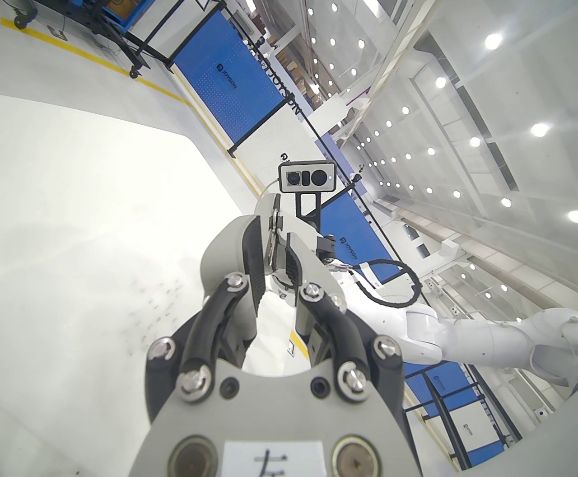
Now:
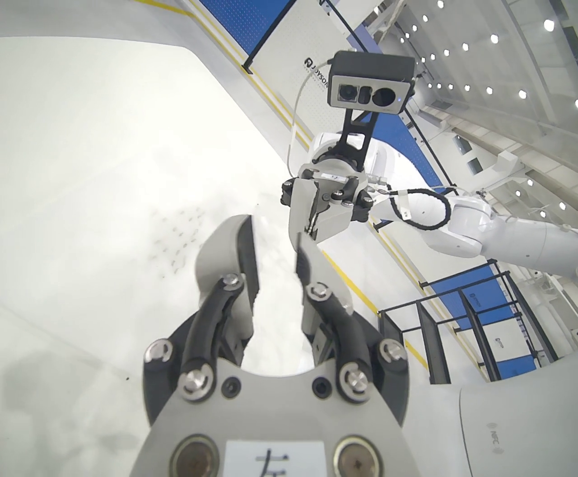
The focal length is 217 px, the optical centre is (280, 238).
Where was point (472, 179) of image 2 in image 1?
[421, 261]
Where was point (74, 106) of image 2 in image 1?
[78, 175]
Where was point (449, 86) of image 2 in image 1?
[397, 185]
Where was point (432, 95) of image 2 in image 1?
[383, 190]
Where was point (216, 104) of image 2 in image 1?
[206, 185]
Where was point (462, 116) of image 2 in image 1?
[409, 209]
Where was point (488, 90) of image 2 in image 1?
[428, 190]
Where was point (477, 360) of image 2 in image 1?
[449, 451]
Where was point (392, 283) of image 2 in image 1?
hidden
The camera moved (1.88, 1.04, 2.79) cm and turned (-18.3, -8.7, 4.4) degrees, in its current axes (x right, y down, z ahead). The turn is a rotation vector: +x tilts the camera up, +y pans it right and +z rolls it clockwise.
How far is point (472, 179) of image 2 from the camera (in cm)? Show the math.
Same point in image 1: (421, 261)
Lens distortion: too large to triangulate
Depth by eye: about 462.2 cm
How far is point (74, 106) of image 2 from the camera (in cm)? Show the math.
Same point in image 1: (78, 175)
Lens distortion: too large to triangulate
Depth by eye: about 24.3 cm
